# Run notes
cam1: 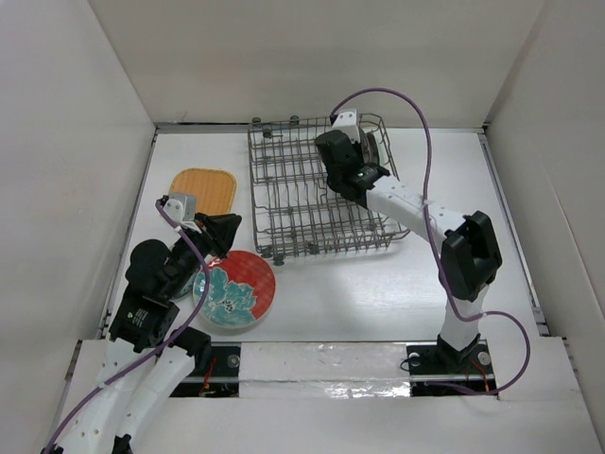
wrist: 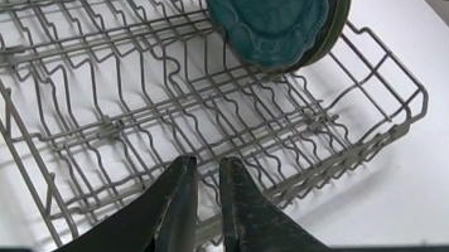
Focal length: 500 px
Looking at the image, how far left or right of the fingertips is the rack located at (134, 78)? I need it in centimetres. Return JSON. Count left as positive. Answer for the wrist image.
{"left_cm": 9.6}
